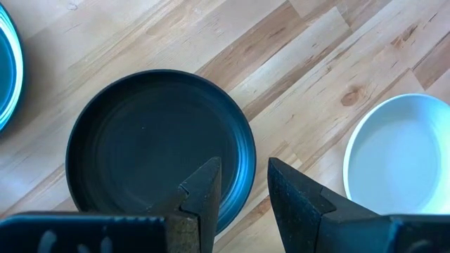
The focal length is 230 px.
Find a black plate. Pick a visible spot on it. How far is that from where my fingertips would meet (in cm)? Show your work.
Where the fingertips would meet: at (247, 168), depth ≈ 11.0 cm
Black plate: at (162, 122), depth ≈ 26.1 cm
Ahead = object depth - fingertip depth = 26.1 - 11.0 = 15.1 cm
Right of the fingertips ≈ -8.4 cm
Down from the fingertips ≈ -2.6 cm
Distance = sqrt(ahead^2 + right^2 + down^2) = sqrt(15.1^2 + (-8.4)^2 + (-2.6)^2) = 17.5 cm
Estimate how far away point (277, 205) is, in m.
0.090
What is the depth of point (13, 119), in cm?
24.1
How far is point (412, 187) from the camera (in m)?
0.323
